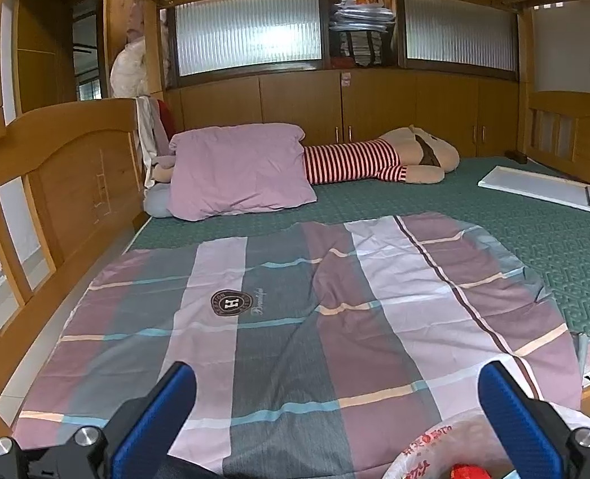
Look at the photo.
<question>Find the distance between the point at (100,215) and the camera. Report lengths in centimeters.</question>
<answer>Close to 89.9 centimeters.</answer>
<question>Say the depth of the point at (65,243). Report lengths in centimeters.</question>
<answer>Roughly 70.8 centimeters.</answer>
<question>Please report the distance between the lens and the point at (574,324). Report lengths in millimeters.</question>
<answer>About 453 millimeters from the camera.</answer>
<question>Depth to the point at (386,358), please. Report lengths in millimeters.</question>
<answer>Looks like 470 millimeters.</answer>
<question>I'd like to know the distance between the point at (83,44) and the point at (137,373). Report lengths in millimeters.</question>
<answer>I get 6044 millimeters.</answer>
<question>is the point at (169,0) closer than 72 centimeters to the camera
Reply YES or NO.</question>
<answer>NO</answer>
